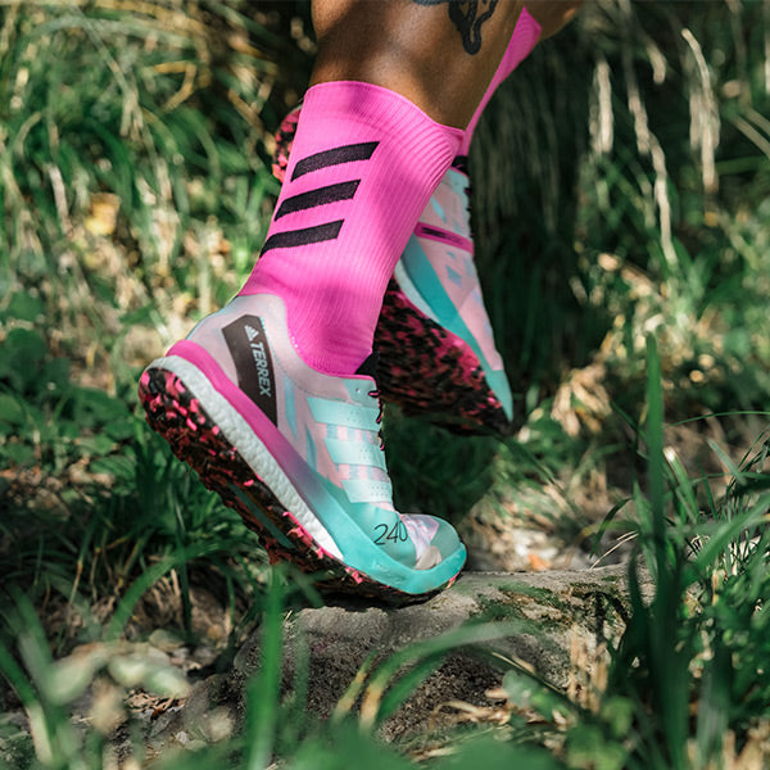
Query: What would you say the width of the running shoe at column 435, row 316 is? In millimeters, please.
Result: 98 mm.
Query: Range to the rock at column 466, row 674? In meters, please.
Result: 0.870 m.
